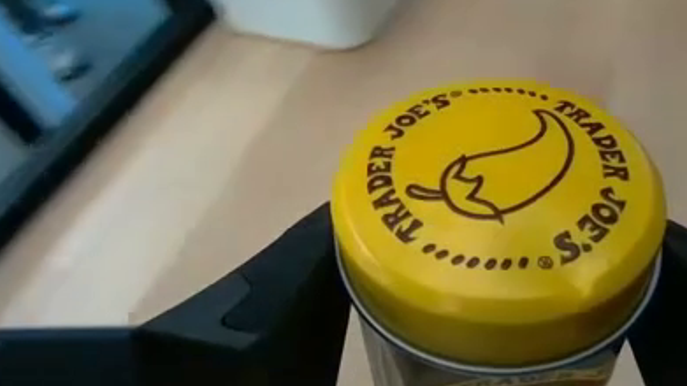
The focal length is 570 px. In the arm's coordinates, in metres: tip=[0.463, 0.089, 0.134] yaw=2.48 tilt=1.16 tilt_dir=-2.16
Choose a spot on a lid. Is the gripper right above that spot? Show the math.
Lid: at (501, 213)
Where the gripper would land: (467, 227)
Offset right in the image ≈ 0.006 m
Offset up in the image ≈ -0.018 m, after correcting for the viewing angle (in raw pixels, the point is above the landing spot)
Image right, in the arm's axes = (cos(yaw), sin(yaw)) = (cos(2.48), sin(2.48)) = (-0.789, 0.614)
Image up, in the arm's axes = (-sin(yaw), cos(yaw)) = (-0.614, -0.789)
Move = offset right × image right + offset up × image up = 0.006 × (-0.789, 0.614) + (-0.018) × (-0.614, -0.789) = (0.006, 0.018) m
New position = tip + move = (0.463, 0.089) + (0.006, 0.018) = (0.469, 0.107) m
Distance to move = √(0.006² + 0.018²) = 0.019 m
Lined up (within 0.02 m)? 0.019 < 0.02, so yes
